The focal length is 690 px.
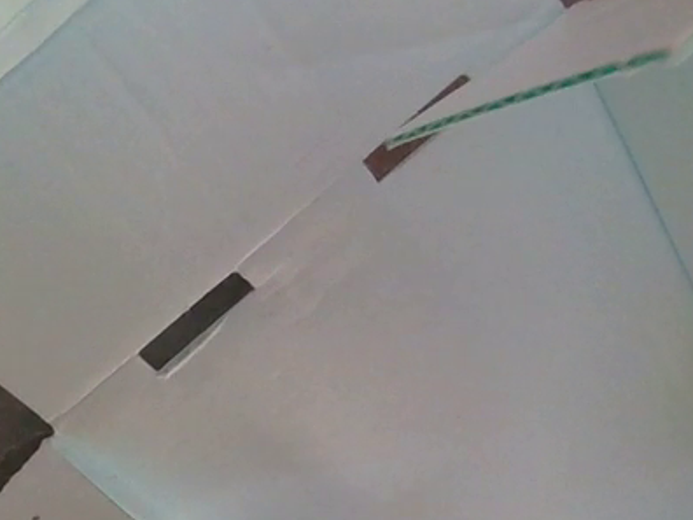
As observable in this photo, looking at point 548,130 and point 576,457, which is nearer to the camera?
point 548,130

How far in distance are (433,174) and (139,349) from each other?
5.7 cm

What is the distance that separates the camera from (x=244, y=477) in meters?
0.126

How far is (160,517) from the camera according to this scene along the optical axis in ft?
0.397

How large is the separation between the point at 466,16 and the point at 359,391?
0.067m

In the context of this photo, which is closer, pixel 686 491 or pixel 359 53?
pixel 359 53

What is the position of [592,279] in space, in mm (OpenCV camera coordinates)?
(45, 4, 131)

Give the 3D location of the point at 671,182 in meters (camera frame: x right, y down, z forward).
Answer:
(0.055, -0.013, 0.122)

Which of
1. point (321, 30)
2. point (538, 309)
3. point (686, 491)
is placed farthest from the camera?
point (686, 491)

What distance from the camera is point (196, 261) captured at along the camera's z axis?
113 millimetres

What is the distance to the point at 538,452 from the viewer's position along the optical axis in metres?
0.144

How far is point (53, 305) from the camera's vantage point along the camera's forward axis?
4.28 inches

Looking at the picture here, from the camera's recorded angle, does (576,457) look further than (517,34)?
Yes

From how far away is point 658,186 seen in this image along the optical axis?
12.5 cm

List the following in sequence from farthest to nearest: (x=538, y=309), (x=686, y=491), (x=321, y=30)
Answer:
1. (x=686, y=491)
2. (x=538, y=309)
3. (x=321, y=30)

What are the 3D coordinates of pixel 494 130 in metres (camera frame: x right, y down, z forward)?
(0.024, -0.021, 0.115)

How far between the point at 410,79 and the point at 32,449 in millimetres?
90

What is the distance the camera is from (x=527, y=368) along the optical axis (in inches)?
5.36

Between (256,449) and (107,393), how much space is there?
29 millimetres

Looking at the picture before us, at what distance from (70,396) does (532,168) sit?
8.7 cm

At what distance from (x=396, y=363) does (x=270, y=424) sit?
2.6cm

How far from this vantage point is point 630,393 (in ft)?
0.465

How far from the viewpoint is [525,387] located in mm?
138
